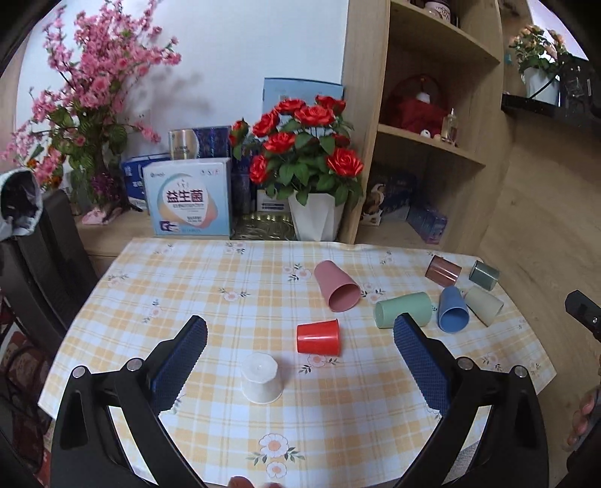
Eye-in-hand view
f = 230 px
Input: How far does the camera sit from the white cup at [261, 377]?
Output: Around 26.1 centimetres.
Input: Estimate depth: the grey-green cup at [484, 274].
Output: It's 52.7 centimetres away.
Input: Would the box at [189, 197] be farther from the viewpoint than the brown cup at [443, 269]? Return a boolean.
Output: true
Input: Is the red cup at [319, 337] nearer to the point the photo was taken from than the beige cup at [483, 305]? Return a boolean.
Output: true
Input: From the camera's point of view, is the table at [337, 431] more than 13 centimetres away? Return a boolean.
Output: true
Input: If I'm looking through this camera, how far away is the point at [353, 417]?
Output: Around 26.9 centimetres.
